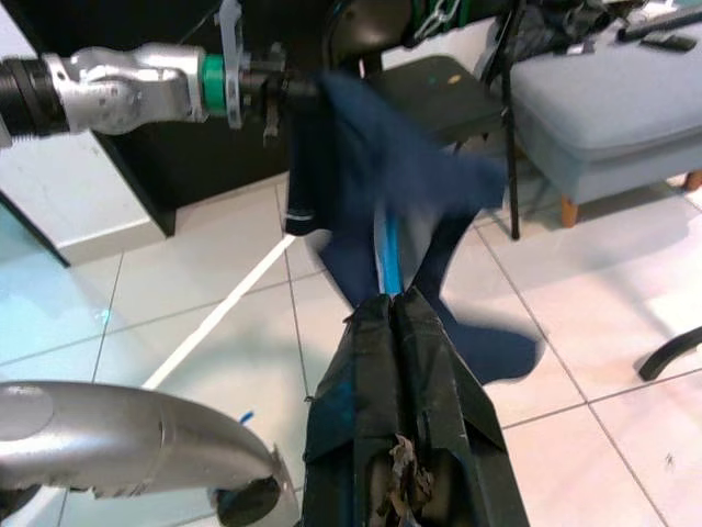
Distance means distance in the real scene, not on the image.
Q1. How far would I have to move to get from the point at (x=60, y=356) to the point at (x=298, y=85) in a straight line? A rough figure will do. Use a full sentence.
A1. The point at (x=60, y=356) and the point at (x=298, y=85) are 125 centimetres apart.

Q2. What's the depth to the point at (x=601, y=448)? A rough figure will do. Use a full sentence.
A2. Along the camera's viewing axis, the point at (x=601, y=448) is 82 centimetres out.

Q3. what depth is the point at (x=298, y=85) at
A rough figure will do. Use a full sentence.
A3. From the lens, the point at (x=298, y=85) is about 38 centimetres away.

